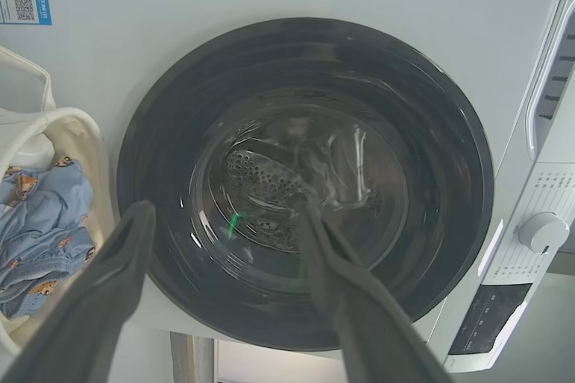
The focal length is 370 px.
Question: Teleop here, how wide is the round white dial seen at (541, 233) so I can set the jaws? A rough figure will do.
Answer: 5 cm

Question: Could you estimate how far the round white dial seen at (541, 233) is from the camera? A rough figure will do.
Answer: 47 cm

Question: I'm wondering how far the round white dial seen at (541, 233) is from the dark display strip seen at (488, 319). A rough figure will do.
Answer: 18 cm

